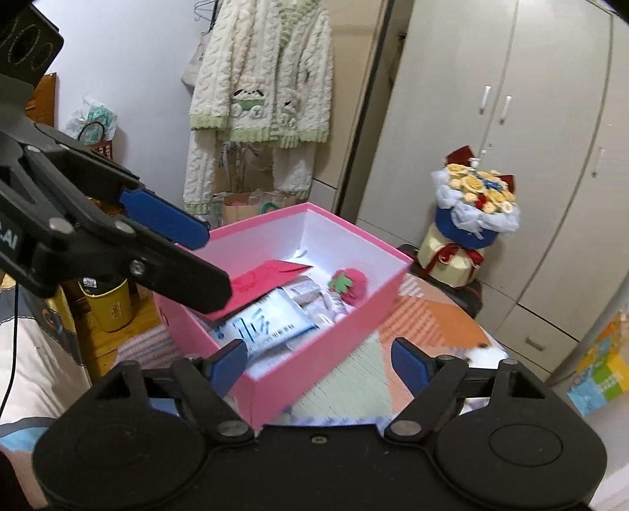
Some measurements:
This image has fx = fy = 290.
Distance between the point at 367,127 and the point at 326,403 please
[A] 0.32 m [B] 1.17 m [C] 2.25 m [D] 0.61 m
-> [B]
What distance separates the point at 392,319 from the camera?
[A] 1.89 m [B] 0.93 m [C] 0.46 m
-> [C]
Need the closer of the point at 239,276 and the point at 339,197 to the camera.
[A] the point at 339,197 [B] the point at 239,276
-> [B]
what is distance between the point at 510,207 and the point at 339,197
[A] 0.51 m [B] 0.27 m [C] 0.07 m [D] 0.14 m
-> [A]
How far into the scene is the point at 367,127, counting from the camera?
[A] 1.16 m [B] 0.59 m [C] 2.29 m
-> [A]
How much farther away does the point at 175,175 sit than the point at 510,207?
[A] 1.64 m [B] 3.29 m [C] 0.40 m [D] 0.81 m
-> [D]
